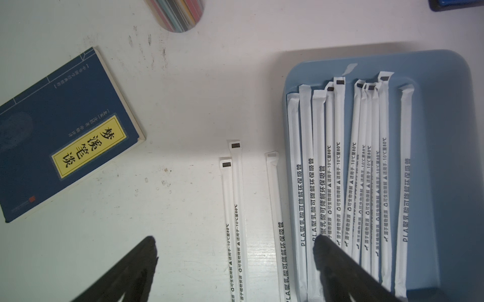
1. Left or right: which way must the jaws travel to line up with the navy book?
Left
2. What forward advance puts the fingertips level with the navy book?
0.130 m
